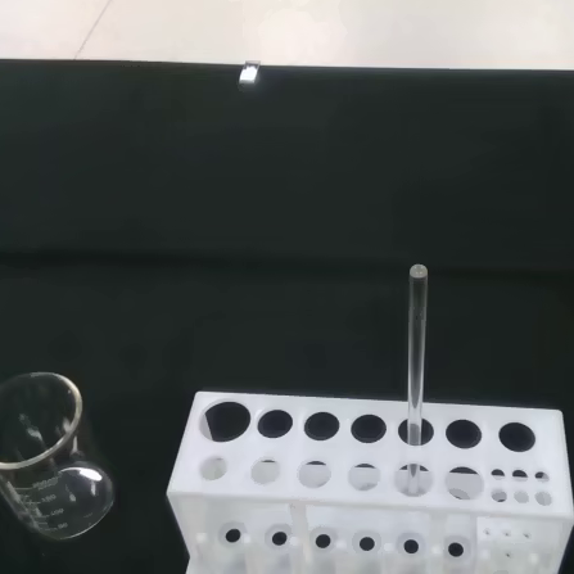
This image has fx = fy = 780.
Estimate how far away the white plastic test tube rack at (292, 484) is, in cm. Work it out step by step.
Actual size ≈ 22.5 cm
Opposite edges: (170, 482), (569, 482)
Size in the image = 569 - 170 = 399 px
Distance = focal length * actual size / size in the image = 780 * 22.5 / 399 = 44.0 cm
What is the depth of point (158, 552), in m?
0.510
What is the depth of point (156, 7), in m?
1.519
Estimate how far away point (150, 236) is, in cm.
72.8
